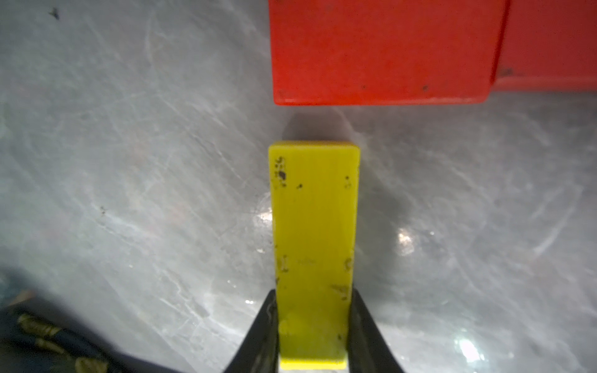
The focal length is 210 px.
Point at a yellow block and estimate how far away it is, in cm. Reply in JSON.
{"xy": [326, 259], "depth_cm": 7.5}
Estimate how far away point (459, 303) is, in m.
0.09
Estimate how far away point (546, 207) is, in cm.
7.5
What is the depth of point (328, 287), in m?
0.08
